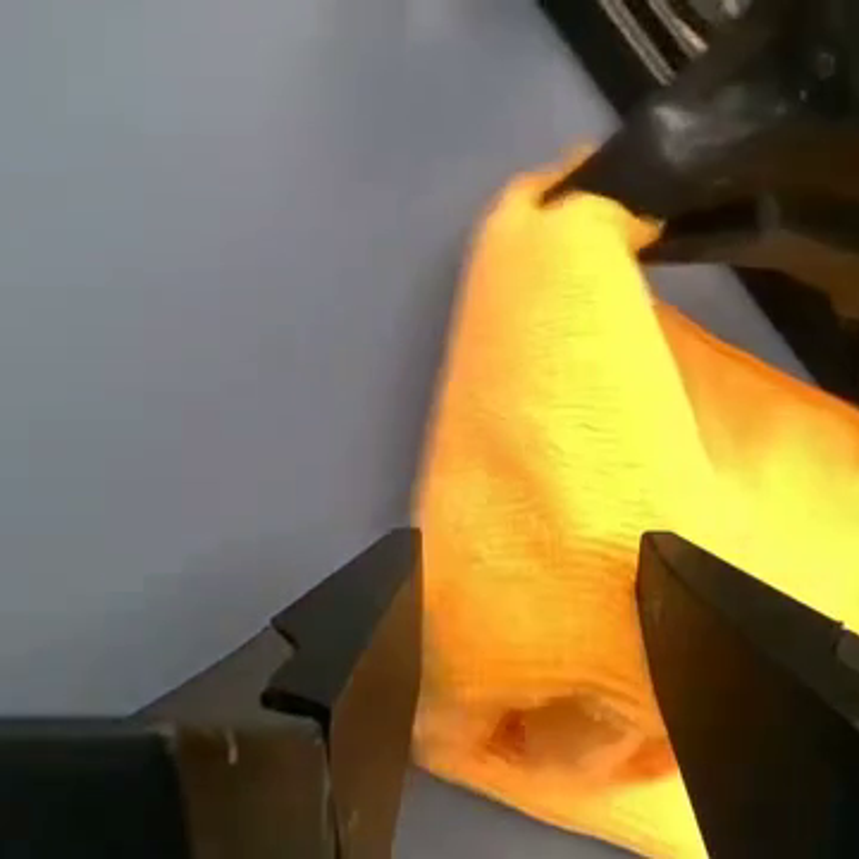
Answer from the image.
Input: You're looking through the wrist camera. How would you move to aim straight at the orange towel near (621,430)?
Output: Right by 17 millimetres / up by 13 millimetres
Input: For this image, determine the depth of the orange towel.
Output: 122 millimetres
